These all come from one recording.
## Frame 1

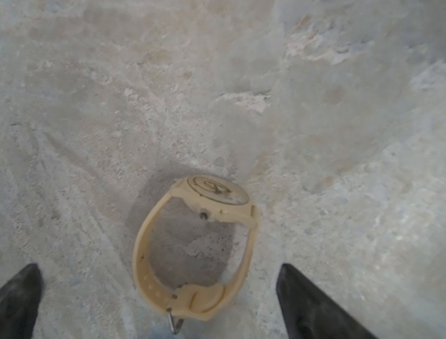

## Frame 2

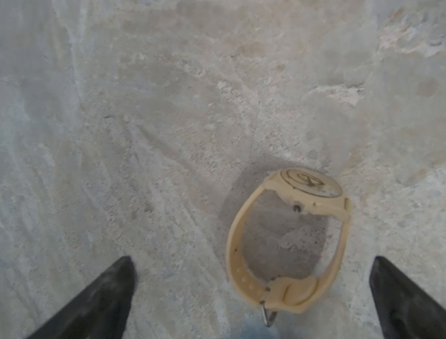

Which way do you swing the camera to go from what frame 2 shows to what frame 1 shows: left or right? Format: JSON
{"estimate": "right"}

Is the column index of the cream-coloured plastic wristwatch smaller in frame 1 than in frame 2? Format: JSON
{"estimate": "yes"}

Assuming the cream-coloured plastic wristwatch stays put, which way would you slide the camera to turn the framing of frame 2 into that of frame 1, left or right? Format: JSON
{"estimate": "right"}

